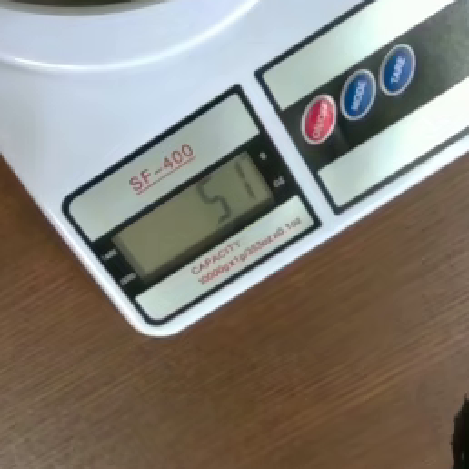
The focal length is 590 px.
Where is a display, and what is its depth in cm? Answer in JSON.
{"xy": [228, 193], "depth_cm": 19.4}
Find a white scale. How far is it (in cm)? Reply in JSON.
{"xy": [211, 119], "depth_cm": 18.6}
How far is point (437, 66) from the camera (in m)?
0.19
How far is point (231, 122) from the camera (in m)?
0.19
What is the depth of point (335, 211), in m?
0.20
